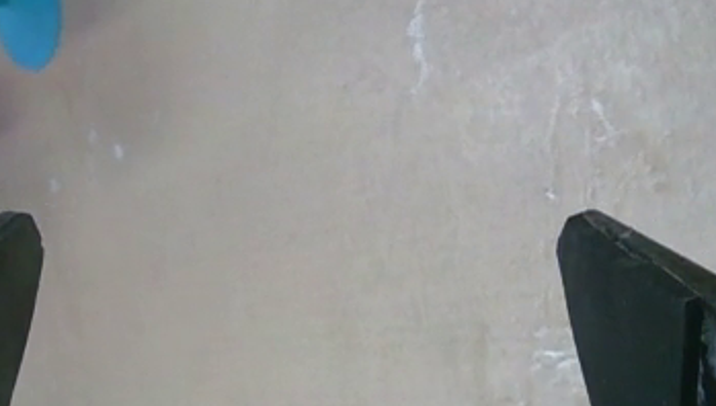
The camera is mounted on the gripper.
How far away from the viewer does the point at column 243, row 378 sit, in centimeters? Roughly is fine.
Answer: 39 cm
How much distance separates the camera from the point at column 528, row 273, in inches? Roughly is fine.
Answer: 11 in
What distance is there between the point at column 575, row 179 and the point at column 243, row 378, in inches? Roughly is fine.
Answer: 8 in
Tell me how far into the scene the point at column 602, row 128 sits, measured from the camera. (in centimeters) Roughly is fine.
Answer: 24 cm
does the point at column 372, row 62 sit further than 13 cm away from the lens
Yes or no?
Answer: yes
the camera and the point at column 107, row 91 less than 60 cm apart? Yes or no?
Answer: yes
